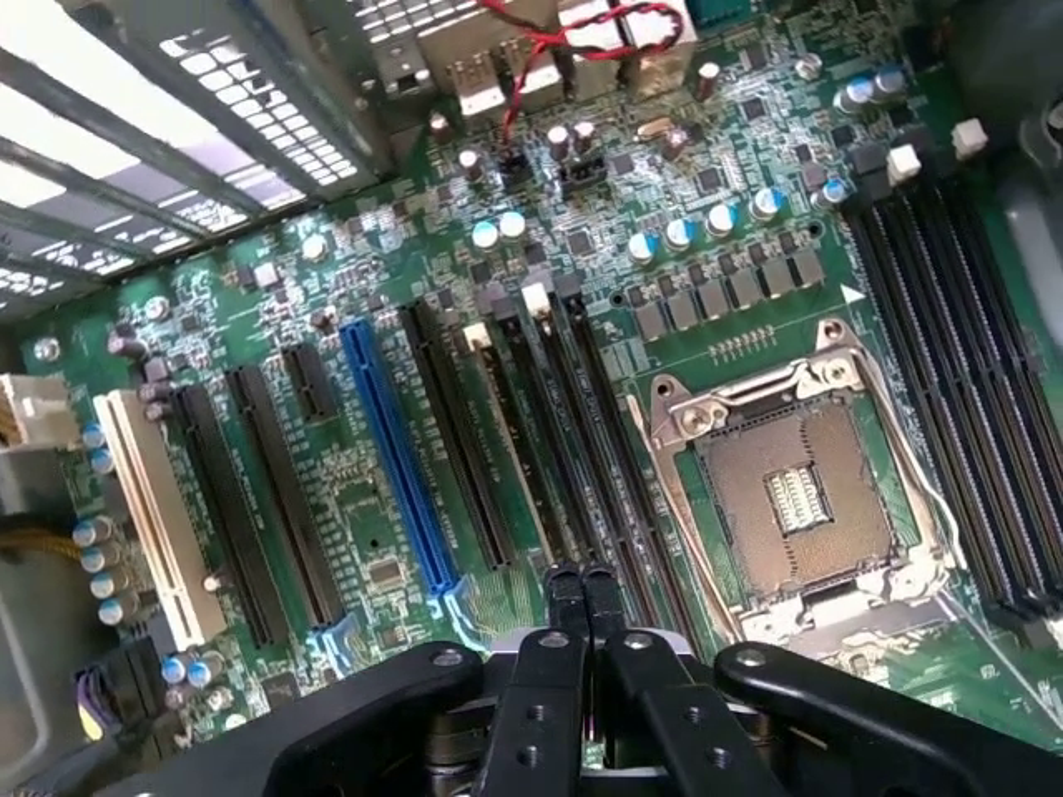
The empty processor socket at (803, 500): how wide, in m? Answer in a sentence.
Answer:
In reality, the empty processor socket at (803, 500) is 0.048 m wide.
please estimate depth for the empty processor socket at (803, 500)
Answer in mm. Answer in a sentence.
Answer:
Seen from the camera, the empty processor socket at (803, 500) lies at a depth of 207 mm.
